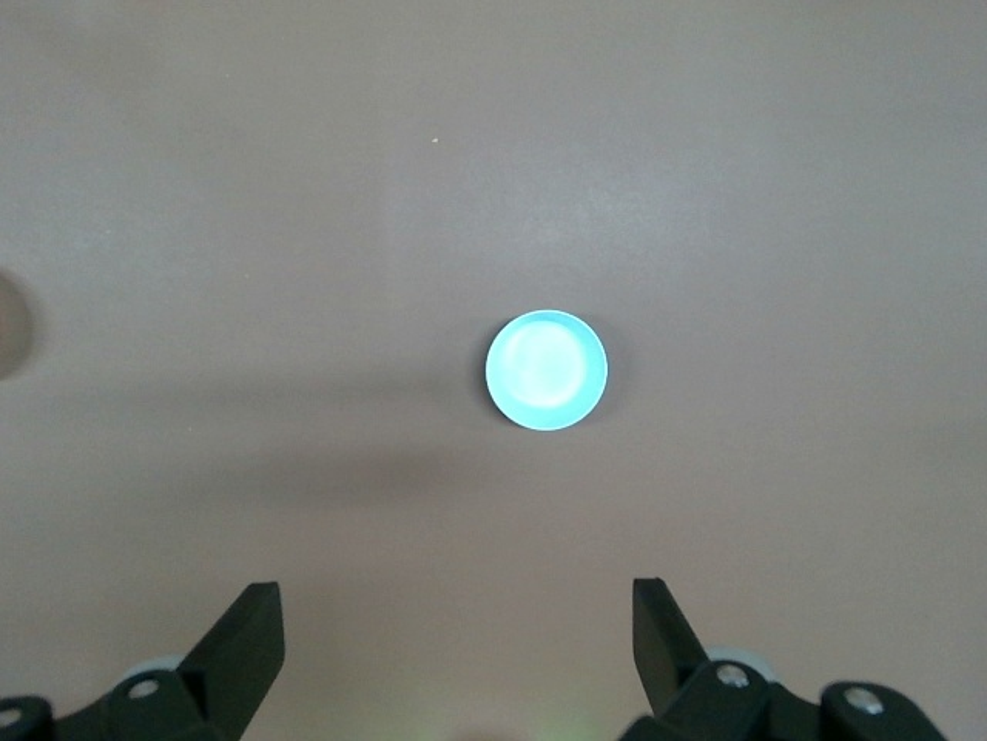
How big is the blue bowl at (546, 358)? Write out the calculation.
Physical span ≈ 12.2 cm
Edge pixels: (486, 370), (606, 370)
Span in the image = 606 − 486 = 120 px
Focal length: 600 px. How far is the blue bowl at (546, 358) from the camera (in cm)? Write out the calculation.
Distance = focal length × physical span ÷ span in the image = 600 × 12.2 ÷ 120 = 61.0 cm
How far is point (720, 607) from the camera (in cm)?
67.1
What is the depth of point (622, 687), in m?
0.684
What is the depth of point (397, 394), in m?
0.631
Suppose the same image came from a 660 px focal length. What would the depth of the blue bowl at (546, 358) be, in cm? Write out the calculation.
Distance = focal length × physical span ÷ span in the image = 660 × 12.2 ÷ 120 = 67.1 cm
